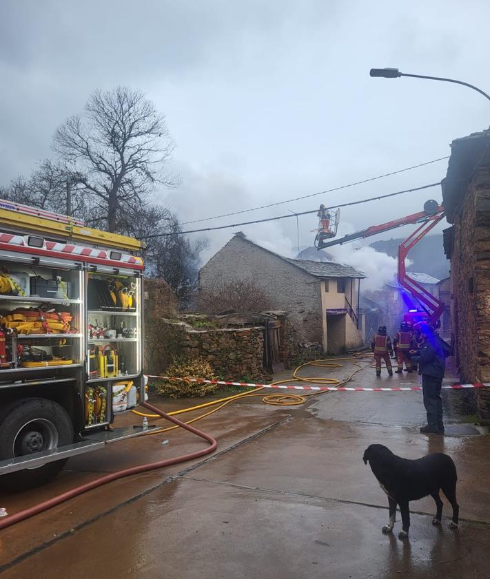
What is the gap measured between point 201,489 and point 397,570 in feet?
7.93

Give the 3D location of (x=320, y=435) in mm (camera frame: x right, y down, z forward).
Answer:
(1222, 2354, 7840)

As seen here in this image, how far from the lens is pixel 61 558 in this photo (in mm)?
3863

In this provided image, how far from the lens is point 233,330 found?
13625mm

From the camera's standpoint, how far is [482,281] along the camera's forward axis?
810 centimetres

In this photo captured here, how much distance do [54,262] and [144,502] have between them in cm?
284

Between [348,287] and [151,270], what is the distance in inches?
471

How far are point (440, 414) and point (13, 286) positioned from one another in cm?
643

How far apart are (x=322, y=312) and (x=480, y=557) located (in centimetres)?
2005

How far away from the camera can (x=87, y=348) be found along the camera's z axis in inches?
233

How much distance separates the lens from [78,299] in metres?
5.92

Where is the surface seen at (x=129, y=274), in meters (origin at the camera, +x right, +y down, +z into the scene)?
(-1.58, -0.21, 6.66)

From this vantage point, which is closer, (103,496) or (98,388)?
(103,496)

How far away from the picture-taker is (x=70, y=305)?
19.6 ft

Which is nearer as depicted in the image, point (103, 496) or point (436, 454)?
point (436, 454)

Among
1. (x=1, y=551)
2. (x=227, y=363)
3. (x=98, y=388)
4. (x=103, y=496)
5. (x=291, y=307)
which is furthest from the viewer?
(x=291, y=307)

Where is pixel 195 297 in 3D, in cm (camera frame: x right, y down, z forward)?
(-232, 35, 2275)

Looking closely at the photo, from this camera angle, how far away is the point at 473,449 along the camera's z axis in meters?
6.67

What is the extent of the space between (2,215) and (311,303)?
1977 cm

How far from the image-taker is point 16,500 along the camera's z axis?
511 centimetres

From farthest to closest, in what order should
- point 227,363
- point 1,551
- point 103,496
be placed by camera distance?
point 227,363 → point 103,496 → point 1,551

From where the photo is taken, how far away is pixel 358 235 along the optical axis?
23.5 m

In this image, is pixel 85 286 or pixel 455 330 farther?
pixel 455 330
